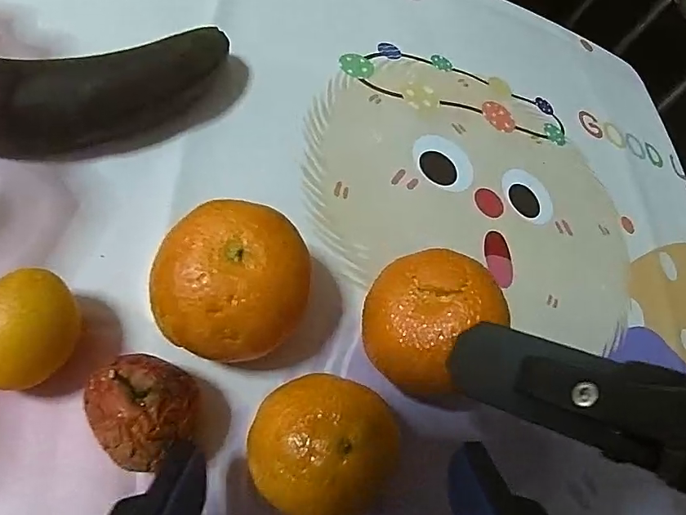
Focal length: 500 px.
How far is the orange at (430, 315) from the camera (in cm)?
14.7
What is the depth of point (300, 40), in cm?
21.1
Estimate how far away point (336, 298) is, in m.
0.17
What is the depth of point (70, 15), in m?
0.18
